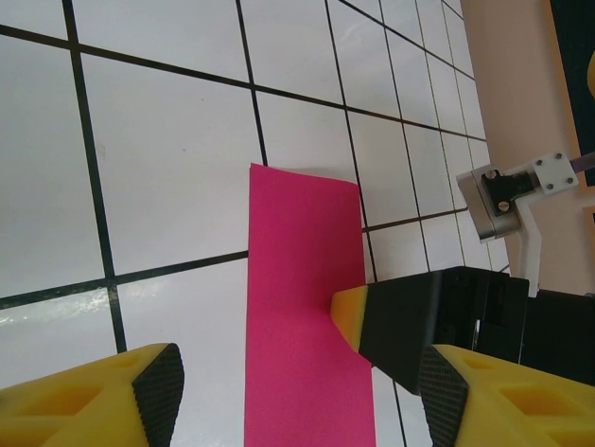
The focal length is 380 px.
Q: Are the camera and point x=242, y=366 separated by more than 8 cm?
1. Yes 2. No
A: 1
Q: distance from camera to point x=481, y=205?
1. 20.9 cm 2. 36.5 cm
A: 1
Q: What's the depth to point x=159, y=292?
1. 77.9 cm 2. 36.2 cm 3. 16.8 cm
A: 3
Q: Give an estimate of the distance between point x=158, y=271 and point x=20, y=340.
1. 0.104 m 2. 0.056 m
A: 2
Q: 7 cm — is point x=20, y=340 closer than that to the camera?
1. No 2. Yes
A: 1
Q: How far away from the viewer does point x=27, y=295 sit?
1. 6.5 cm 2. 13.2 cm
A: 2
